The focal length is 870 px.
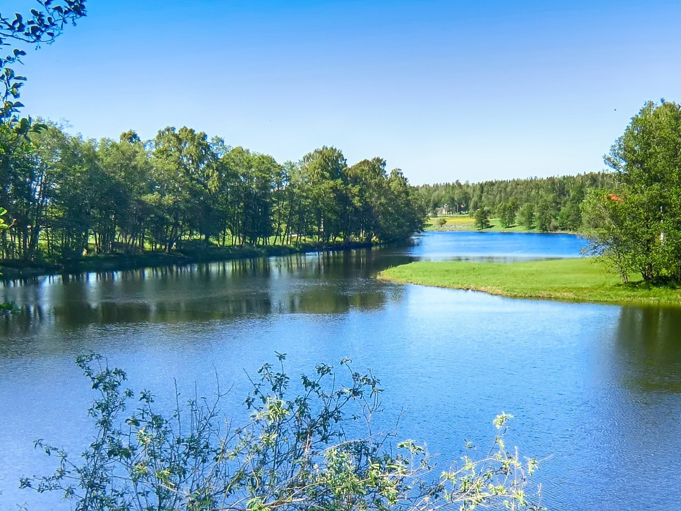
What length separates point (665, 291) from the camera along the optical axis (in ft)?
162

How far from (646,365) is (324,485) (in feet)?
81.5

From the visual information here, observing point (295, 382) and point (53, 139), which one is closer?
point (295, 382)

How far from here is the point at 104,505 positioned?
296 inches

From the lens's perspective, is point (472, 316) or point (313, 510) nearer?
point (313, 510)

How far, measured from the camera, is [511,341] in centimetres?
3504

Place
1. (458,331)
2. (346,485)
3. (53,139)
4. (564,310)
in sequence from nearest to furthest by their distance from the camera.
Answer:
(346,485) < (458,331) < (564,310) < (53,139)

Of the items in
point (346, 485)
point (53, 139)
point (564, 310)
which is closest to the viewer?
point (346, 485)

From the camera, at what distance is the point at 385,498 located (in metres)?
7.54

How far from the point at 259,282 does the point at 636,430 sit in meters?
44.3

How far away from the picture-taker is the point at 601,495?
16.6 meters

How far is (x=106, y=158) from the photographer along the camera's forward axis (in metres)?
73.4

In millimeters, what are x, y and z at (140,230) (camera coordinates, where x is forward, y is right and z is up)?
(79400, -17682, 1939)

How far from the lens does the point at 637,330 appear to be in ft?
125

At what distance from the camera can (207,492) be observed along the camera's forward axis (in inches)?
292

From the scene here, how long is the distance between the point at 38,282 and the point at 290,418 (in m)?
57.1

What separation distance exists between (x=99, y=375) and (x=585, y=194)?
6361cm

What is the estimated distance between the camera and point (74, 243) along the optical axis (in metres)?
71.6

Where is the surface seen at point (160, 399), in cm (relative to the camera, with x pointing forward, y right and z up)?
(2157, -444, -362)

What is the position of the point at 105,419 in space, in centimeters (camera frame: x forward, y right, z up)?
(762, -205, -146)

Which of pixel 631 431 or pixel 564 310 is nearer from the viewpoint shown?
pixel 631 431

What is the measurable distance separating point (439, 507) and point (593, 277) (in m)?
50.1

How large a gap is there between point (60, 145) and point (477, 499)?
205ft
